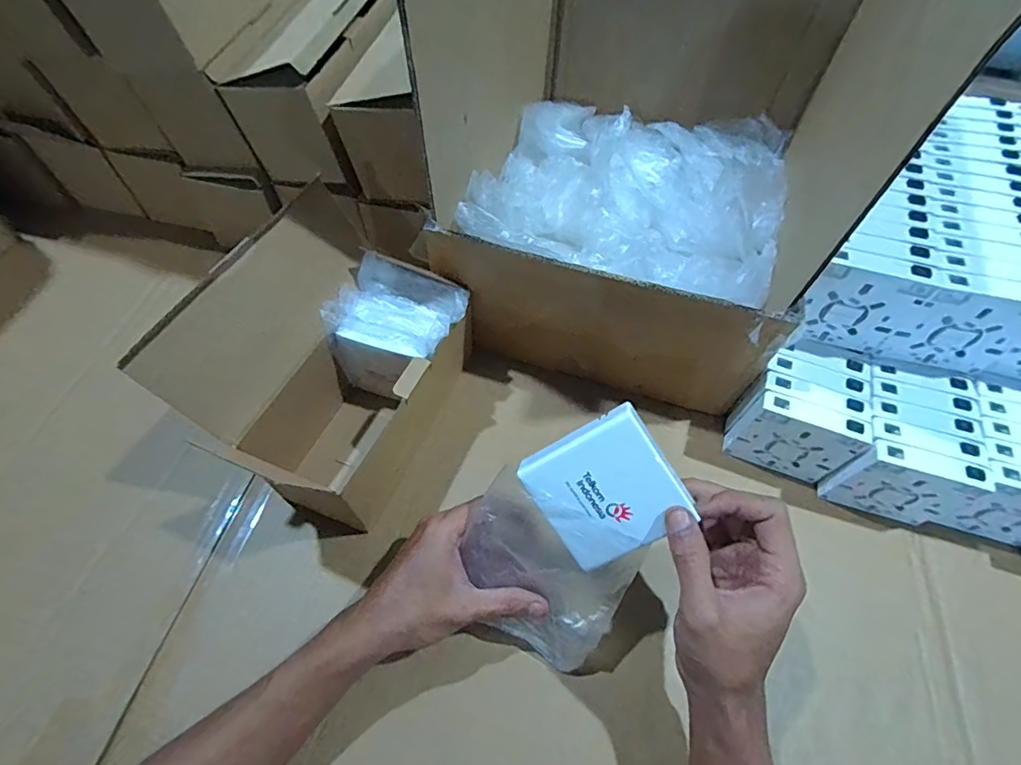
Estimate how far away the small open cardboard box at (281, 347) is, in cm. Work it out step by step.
Opposite edges: (181, 299), (389, 501)
True size ~ 24.2 cm
Size in pixels = sqrt((389 - 181)**2 + (501 - 299)**2) = 290 px
Focal length ~ 500 px
Depth = focal length * true size / size in pixels = 500 * 24.2 / 290 = 41.7 cm
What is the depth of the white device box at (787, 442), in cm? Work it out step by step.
Opposite edges: (738, 407), (867, 449)
True size ~ 11.9 cm
Size in pixels = sqrt((867 - 738)**2 + (449 - 407)**2) = 136 px
Depth = focal length * true size / size in pixels = 500 * 11.9 / 136 = 43.8 cm
